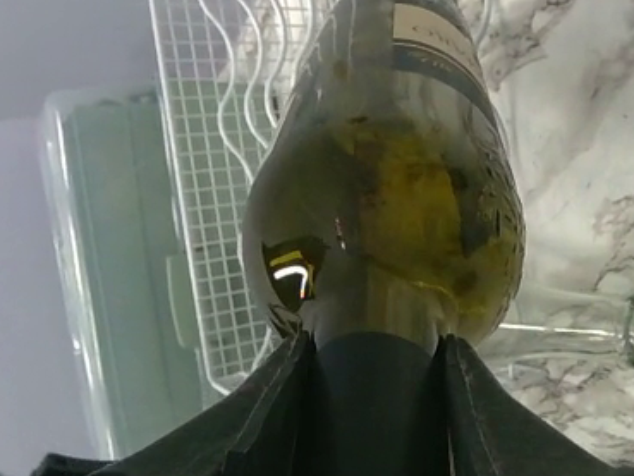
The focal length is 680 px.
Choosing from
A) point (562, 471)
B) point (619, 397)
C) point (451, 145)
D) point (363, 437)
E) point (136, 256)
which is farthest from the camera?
point (136, 256)

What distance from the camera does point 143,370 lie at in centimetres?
66.3

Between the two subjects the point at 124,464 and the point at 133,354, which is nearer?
the point at 124,464

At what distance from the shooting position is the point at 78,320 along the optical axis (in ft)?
2.291

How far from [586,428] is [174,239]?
16.83 inches

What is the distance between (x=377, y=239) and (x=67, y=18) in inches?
25.91

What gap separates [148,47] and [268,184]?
27.36 inches

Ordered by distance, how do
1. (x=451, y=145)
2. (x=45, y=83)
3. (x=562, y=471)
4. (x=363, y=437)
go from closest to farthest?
1. (x=562, y=471)
2. (x=363, y=437)
3. (x=451, y=145)
4. (x=45, y=83)

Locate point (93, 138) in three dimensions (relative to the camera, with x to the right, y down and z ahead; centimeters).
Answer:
(-19.9, -8.9, 64.2)

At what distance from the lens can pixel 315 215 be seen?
0.503 feet

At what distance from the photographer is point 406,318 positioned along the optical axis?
13.3cm

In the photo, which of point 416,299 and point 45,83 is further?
point 45,83

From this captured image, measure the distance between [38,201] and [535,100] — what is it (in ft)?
2.329

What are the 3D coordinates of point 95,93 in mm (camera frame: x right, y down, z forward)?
(-199, -131, 647)

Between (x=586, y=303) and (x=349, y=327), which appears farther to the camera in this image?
(x=586, y=303)

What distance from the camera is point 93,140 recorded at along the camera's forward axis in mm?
642

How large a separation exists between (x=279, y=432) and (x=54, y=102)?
0.600 metres

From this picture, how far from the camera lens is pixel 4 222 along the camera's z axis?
0.880 meters

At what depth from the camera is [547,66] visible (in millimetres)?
352

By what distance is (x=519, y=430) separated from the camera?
8.8 centimetres

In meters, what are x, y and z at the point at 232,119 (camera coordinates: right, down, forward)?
(-0.082, -0.118, 0.695)

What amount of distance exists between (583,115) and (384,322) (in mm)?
249

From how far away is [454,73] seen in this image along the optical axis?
186 mm
